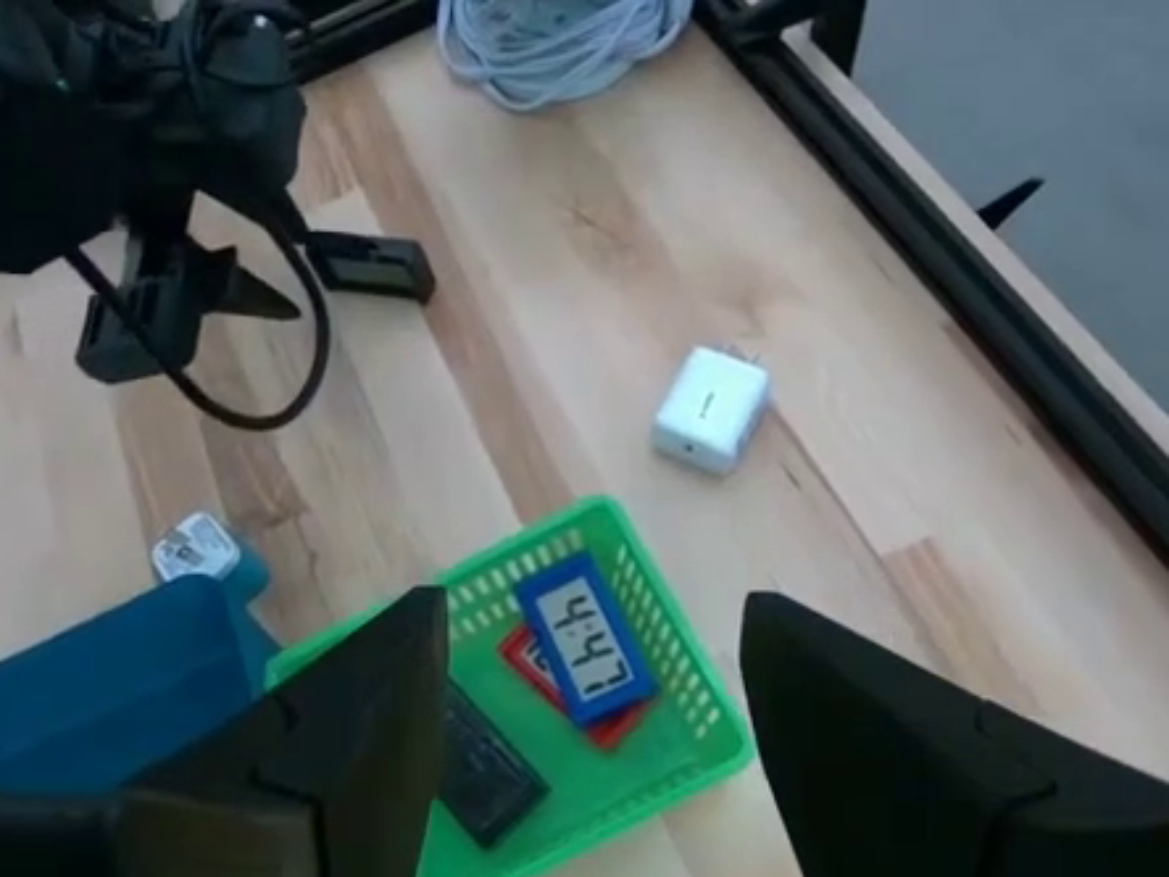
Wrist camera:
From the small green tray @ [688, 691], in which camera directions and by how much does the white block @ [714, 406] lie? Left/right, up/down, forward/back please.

Right 2.1 cm, then up 11.3 cm, then forward 5.0 cm

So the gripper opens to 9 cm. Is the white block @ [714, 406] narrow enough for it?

Yes

